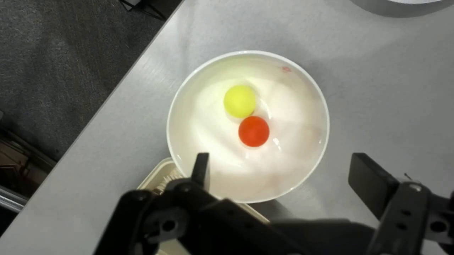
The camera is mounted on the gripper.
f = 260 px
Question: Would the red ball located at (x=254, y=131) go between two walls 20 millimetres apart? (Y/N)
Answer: N

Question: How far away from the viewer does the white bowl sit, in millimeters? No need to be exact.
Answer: about 322 millimetres

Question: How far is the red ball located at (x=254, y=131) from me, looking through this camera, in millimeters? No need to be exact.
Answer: about 317 millimetres

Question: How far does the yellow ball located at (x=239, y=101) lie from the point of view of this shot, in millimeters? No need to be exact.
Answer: about 305 millimetres

